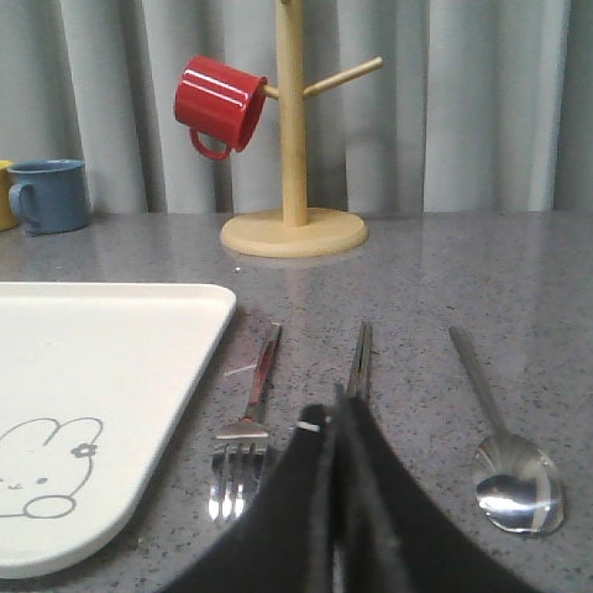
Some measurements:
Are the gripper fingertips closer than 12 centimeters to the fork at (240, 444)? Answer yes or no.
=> no
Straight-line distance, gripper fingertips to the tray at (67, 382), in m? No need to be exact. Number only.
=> 0.27
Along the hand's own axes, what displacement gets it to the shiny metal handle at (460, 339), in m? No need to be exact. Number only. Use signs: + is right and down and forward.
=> [0.08, 0.10, 0.25]
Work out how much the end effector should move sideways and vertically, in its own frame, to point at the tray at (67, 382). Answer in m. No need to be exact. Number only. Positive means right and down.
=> [-0.15, 0.10]
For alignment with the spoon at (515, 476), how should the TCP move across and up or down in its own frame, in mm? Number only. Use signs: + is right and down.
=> [78, 99]
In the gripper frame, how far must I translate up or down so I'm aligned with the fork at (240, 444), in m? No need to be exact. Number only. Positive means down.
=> 0.10
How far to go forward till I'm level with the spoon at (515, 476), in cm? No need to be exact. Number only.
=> 12
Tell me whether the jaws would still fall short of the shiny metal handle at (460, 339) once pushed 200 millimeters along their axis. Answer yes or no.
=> yes
